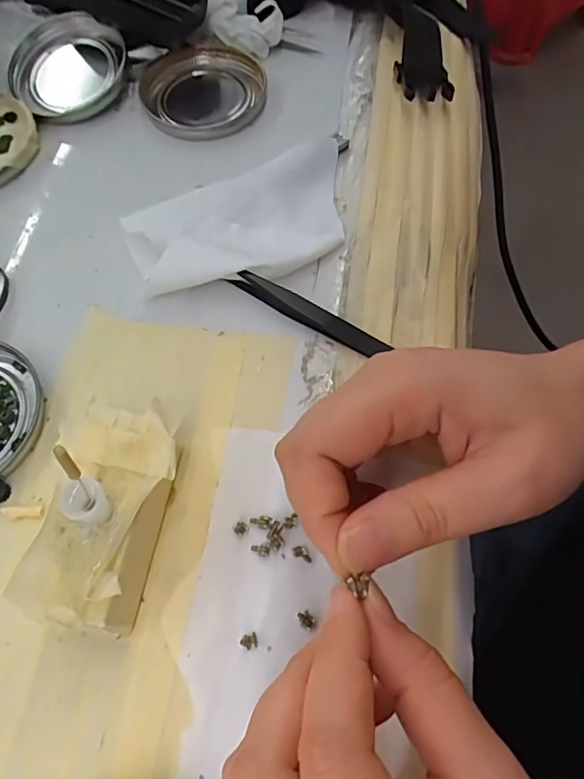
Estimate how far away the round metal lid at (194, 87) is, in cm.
33.7
